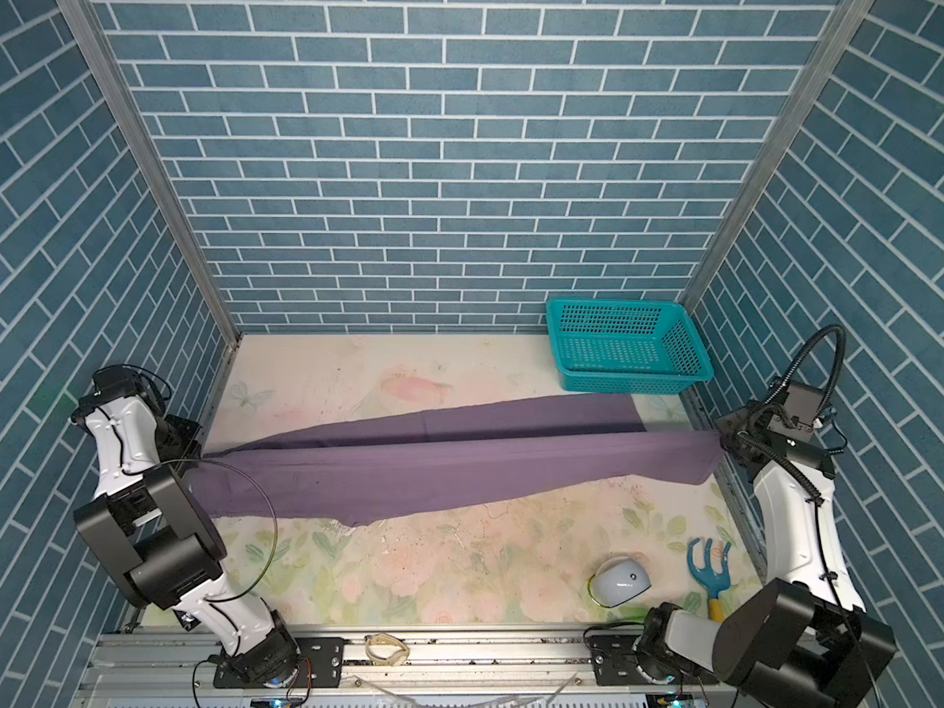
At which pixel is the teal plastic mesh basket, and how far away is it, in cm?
(596, 346), 122.5 cm
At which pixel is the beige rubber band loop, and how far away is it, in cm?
(397, 653), 75.2 cm
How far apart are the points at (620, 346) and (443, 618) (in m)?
0.812
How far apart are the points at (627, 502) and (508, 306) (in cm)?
55.2
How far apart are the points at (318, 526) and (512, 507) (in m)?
0.388
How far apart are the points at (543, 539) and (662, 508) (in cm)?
25.8
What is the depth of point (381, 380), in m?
1.131
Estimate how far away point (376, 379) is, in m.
1.137
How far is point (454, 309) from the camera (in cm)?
120.3
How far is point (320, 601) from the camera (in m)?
0.814
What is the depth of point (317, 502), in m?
0.908
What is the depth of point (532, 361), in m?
1.202
